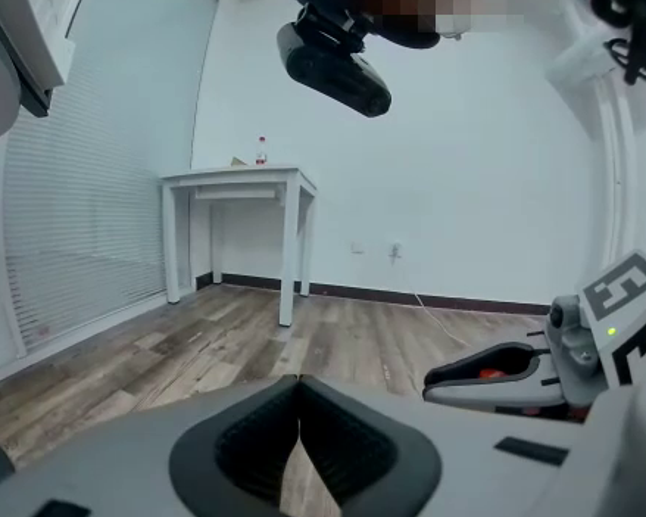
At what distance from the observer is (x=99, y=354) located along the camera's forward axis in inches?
20.95

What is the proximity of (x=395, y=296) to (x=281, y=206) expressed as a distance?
101.2 cm

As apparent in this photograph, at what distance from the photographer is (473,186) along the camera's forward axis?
1394 mm

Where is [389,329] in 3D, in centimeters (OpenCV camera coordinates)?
(34.8, 36.3, 111.1)

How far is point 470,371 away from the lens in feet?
0.546

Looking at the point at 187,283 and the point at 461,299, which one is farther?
the point at 461,299

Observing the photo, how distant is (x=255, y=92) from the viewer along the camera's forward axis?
132.4cm

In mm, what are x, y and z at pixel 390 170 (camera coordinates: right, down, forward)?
(456, -583, 1411)

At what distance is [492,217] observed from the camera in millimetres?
1416

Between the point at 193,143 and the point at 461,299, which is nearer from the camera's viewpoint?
the point at 193,143

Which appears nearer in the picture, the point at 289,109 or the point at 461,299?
the point at 289,109

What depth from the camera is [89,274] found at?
631mm

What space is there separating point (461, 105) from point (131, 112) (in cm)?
202.9

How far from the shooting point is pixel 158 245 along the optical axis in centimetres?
104.6

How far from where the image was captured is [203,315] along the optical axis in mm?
1016

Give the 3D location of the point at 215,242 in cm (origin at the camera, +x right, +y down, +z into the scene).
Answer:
(-80.9, -12.7, 154.8)

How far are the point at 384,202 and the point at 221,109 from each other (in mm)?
1333

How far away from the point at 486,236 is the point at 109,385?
2141 mm

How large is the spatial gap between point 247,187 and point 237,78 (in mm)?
1059

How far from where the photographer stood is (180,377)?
55.9 centimetres

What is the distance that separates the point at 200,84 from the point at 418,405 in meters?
1.937
